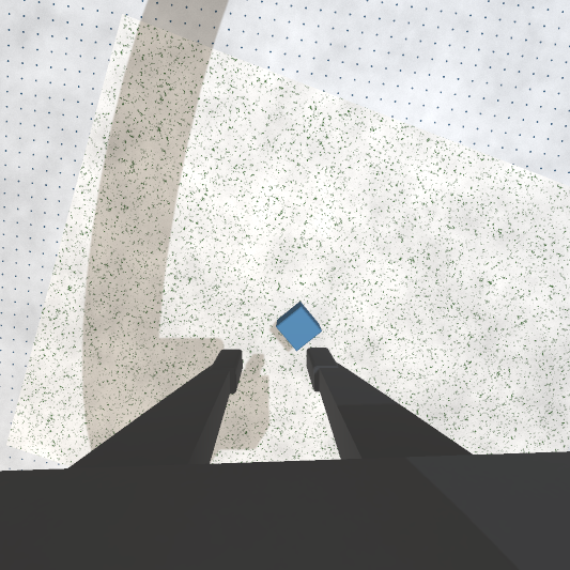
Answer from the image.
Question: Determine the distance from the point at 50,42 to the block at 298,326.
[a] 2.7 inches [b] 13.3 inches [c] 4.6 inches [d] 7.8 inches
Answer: b

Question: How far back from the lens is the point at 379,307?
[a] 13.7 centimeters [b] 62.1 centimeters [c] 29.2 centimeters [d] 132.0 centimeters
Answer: c

